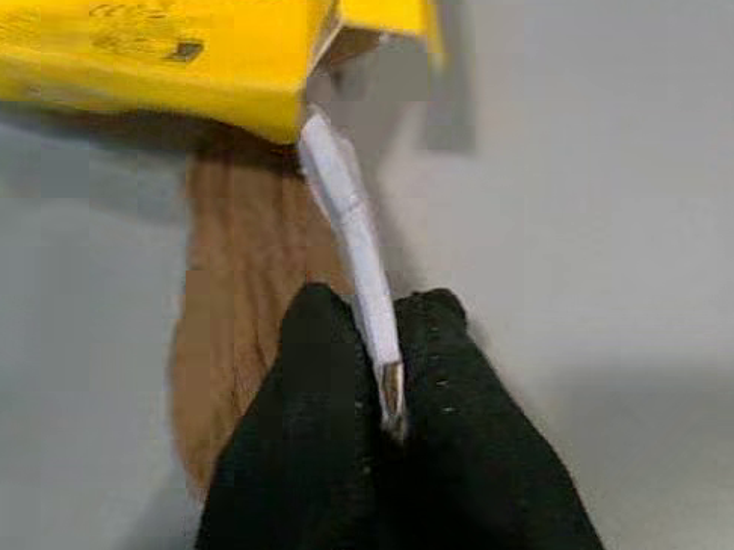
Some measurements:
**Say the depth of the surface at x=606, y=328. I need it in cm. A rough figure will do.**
Roughly 11 cm from the viewpoint.

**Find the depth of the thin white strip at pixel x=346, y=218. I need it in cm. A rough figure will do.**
I'd estimate 9 cm.

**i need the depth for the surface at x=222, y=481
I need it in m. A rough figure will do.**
It's 0.06 m away.

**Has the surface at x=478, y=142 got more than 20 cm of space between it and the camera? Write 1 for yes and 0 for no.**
0

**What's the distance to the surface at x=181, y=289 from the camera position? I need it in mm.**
Somewhere near 108 mm.

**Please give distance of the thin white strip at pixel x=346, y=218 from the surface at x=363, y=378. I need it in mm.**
Roughly 30 mm in a straight line.

